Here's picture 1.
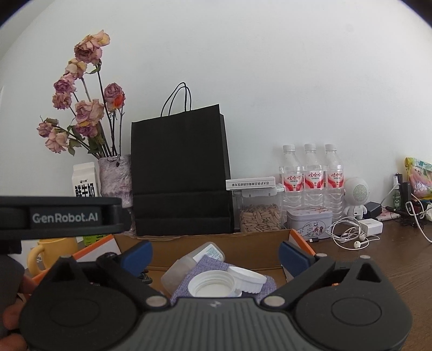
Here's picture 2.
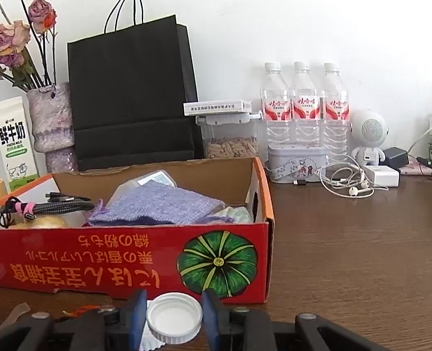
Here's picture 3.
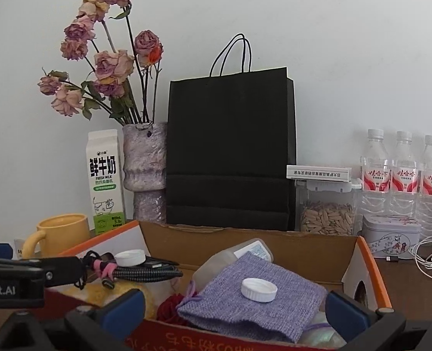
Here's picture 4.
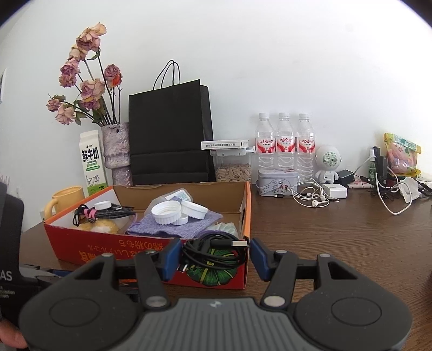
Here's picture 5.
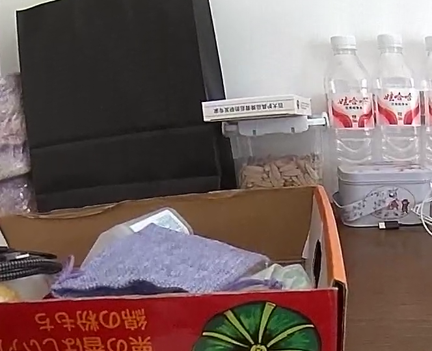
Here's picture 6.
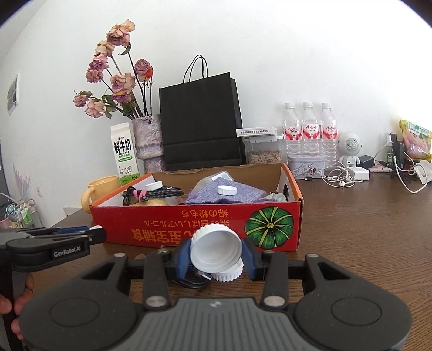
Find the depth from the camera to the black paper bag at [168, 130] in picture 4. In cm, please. 55
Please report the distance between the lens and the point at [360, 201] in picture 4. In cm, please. 42
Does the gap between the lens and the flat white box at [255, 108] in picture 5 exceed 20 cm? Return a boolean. True
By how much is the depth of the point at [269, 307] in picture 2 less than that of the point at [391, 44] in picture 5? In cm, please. 37
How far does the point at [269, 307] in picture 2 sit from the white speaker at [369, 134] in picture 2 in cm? 48
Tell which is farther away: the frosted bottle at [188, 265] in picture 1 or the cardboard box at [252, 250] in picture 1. cardboard box
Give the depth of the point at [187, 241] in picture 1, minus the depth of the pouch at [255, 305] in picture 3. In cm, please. 12
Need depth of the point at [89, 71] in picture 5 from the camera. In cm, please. 59
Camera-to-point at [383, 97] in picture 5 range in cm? 59
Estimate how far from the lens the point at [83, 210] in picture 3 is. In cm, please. 86
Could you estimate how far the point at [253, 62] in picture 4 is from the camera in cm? 54
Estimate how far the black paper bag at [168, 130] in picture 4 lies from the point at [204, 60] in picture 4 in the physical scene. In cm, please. 28
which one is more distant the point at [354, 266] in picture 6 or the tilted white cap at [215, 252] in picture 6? point at [354, 266] in picture 6
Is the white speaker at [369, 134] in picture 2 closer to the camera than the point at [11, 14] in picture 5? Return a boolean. True
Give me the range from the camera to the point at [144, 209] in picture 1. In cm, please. 50
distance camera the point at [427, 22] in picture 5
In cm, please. 60
